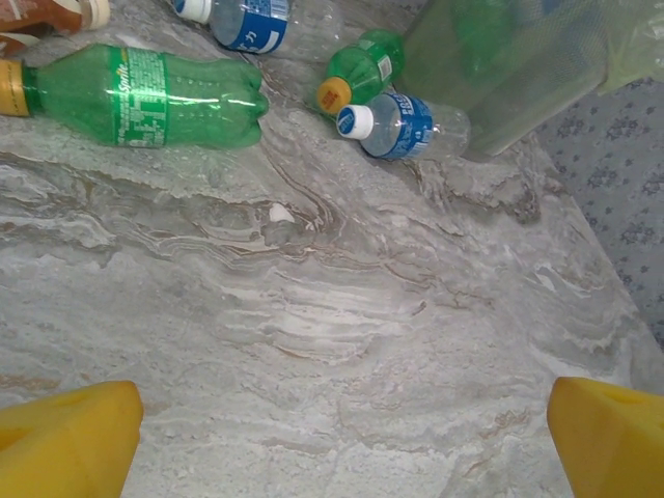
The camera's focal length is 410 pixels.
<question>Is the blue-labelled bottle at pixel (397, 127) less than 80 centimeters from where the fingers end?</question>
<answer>Yes</answer>
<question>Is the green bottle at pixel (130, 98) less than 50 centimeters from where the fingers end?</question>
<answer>Yes</answer>
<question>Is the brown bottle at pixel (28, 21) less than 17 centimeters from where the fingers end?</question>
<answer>No</answer>
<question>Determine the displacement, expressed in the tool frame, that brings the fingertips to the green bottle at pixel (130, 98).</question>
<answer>Left by 12.6 centimeters, up by 5.0 centimeters and forward by 18.5 centimeters</answer>
